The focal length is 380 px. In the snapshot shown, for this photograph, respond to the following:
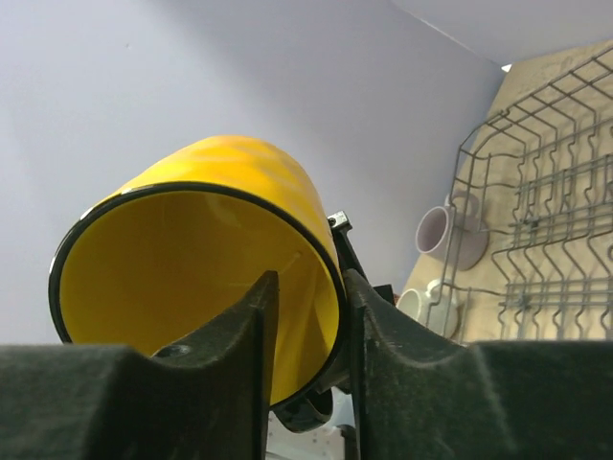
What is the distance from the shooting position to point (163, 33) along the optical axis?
66.8 cm

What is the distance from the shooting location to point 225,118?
726 millimetres

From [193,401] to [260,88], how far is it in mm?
743

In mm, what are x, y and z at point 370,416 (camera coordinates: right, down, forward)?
(12, 39, 81)

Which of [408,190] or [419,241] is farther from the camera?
[408,190]

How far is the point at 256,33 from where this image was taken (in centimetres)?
69.7

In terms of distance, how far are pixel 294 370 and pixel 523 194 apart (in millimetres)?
599

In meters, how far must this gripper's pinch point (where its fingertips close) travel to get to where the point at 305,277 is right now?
0.009

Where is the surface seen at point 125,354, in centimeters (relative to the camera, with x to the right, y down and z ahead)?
(-1.8, 1.1, 3.6)

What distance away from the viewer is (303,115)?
0.753m

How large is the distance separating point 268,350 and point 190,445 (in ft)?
0.186

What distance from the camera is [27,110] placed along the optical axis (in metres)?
0.655

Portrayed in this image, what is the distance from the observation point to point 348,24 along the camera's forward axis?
2.371 ft

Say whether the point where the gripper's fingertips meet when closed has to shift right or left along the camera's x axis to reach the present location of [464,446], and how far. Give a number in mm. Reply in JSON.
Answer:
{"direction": "right", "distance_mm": 17}

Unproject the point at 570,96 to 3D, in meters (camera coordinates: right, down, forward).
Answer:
(0.369, -0.199, 0.532)

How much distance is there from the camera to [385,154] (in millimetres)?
806

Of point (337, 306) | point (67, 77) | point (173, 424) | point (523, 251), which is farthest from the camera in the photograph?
point (67, 77)

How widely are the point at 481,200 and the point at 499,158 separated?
0.083 metres

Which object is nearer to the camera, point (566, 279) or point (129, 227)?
point (129, 227)

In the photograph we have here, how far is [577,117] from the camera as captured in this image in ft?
1.835

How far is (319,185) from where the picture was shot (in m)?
0.797

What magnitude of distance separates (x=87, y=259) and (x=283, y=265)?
0.263 feet

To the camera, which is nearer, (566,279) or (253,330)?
(253,330)

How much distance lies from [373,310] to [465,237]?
0.594 meters

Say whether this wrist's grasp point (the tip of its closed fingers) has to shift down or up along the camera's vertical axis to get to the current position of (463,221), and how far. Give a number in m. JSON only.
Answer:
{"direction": "up", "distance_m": 0.038}

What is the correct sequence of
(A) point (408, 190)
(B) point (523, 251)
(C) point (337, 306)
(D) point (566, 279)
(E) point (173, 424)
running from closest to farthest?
1. (E) point (173, 424)
2. (C) point (337, 306)
3. (D) point (566, 279)
4. (B) point (523, 251)
5. (A) point (408, 190)

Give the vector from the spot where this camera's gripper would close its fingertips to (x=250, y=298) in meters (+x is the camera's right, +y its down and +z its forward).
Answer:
(-0.017, 0.003, -0.039)
